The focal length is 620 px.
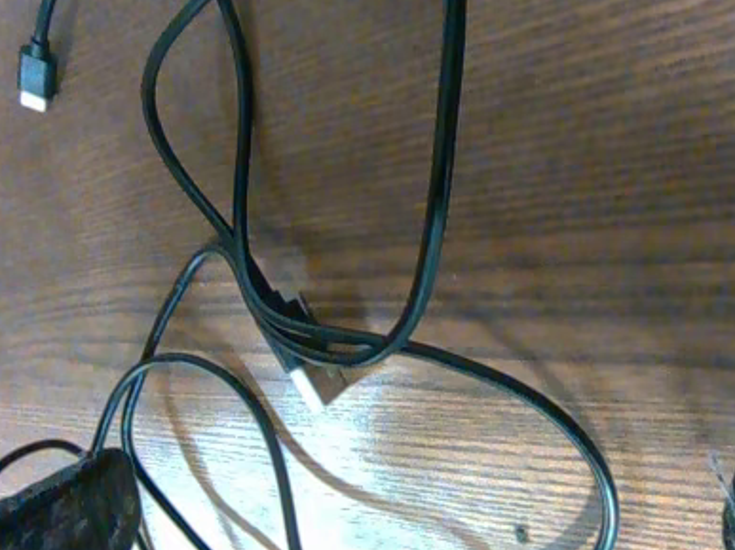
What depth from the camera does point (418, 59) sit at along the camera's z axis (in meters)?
0.134

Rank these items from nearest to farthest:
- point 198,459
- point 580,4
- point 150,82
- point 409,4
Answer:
point 580,4, point 409,4, point 150,82, point 198,459

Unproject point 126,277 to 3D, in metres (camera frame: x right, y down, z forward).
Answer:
(-0.083, 0.001, 0.224)

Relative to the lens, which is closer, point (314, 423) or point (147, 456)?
point (314, 423)

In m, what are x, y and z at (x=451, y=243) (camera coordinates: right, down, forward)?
(0.019, -0.007, 0.139)

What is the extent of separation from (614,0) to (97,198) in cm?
18.2

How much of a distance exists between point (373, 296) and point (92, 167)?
0.402 ft

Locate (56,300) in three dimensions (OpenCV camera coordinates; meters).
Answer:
(-0.122, 0.010, 0.259)

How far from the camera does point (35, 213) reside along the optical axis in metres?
0.253

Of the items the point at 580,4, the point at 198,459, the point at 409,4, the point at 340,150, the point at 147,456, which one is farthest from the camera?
the point at 147,456

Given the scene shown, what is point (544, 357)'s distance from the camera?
13.1cm

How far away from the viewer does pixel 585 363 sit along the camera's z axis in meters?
0.126

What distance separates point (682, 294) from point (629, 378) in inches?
0.83

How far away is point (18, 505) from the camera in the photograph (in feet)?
0.254

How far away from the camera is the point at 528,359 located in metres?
0.134

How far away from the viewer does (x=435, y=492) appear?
0.524 feet

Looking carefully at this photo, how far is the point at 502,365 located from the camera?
0.139m

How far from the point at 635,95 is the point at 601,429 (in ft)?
0.226

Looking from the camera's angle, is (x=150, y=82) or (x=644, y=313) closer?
(x=644, y=313)

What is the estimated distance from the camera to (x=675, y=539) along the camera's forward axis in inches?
4.82

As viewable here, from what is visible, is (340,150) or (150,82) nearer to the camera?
(340,150)

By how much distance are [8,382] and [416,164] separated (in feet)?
0.830

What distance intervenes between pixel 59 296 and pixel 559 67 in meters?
0.217
